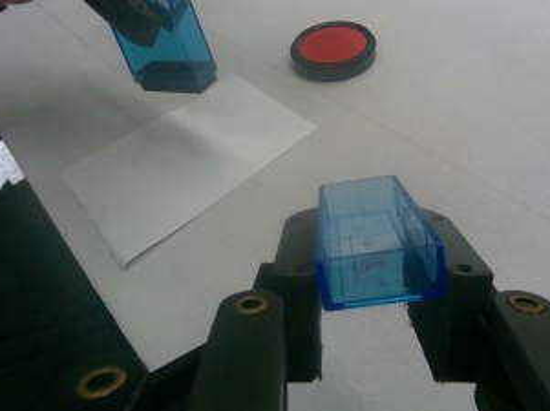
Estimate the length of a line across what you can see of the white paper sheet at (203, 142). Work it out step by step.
Real size ≈ 14.9 cm
Opposite edges: (94, 219), (269, 97)
Size in pixels = √((269 - 94)² + (219 - 97)²) = 213 px
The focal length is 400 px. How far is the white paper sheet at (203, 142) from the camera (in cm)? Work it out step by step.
Distance from the camera = focal length · real size / size in pixels = 400 · 14.9 / 213 = 28.0 cm
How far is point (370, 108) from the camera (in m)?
0.284
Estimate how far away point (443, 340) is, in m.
0.078
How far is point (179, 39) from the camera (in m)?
0.218
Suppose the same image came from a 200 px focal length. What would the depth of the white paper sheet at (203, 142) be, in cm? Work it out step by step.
Distance from the camera = focal length · real size / size in pixels = 200 · 14.9 / 213 = 14.0 cm
